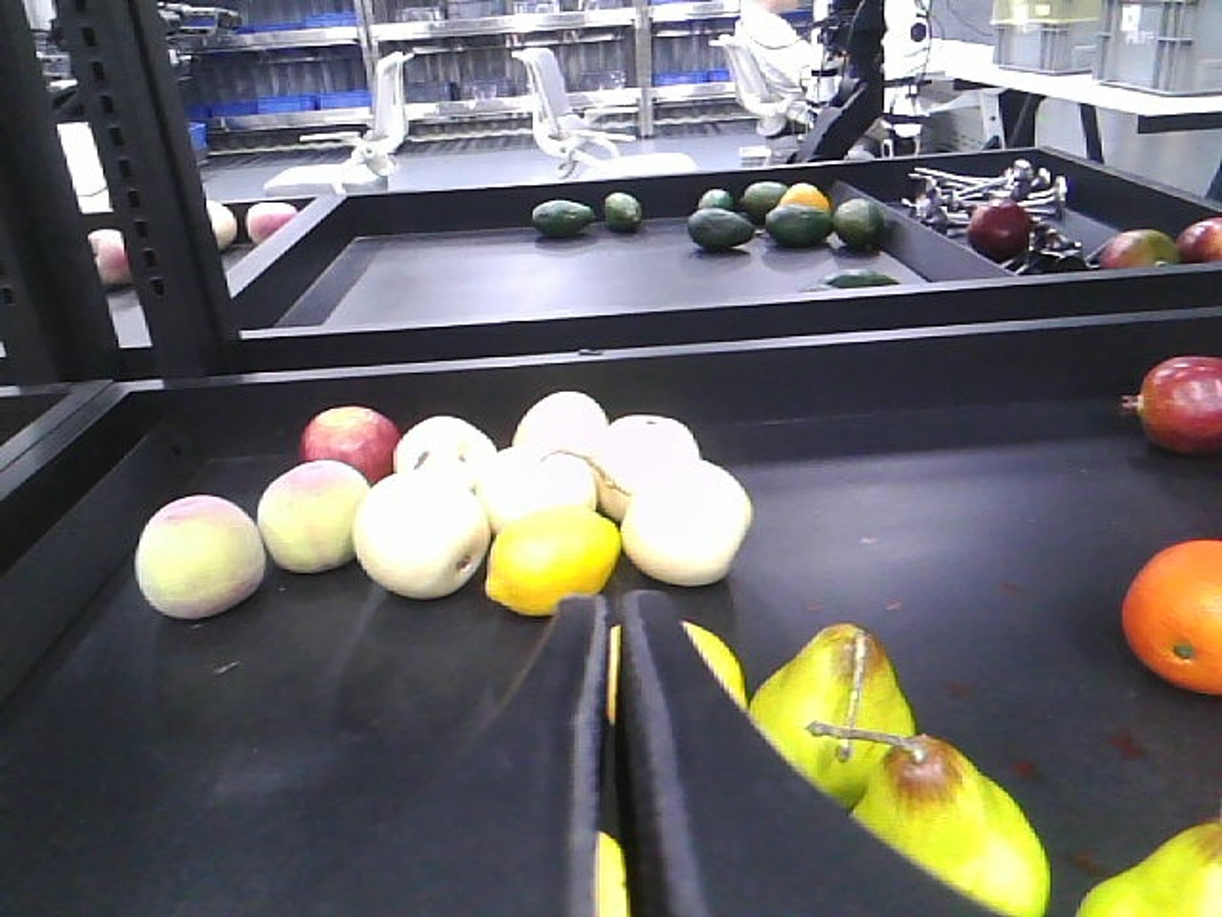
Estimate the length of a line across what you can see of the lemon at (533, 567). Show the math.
Physical size ≈ 9.1 cm
Edges: (485, 589), (617, 529)
Size in the image = √((617 - 485)² + (589 - 529)²) = 145 px
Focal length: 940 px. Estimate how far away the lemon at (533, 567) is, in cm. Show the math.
Distance = focal length · physical size / size in the image = 940 · 9.1 / 145 = 59.0 cm
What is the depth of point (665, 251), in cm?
140.4
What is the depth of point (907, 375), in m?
0.833
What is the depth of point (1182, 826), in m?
0.424
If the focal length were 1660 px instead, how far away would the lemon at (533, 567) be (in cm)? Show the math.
Distance = focal length · physical size / size in the image = 1660 · 9.1 / 145 = 104.2 cm
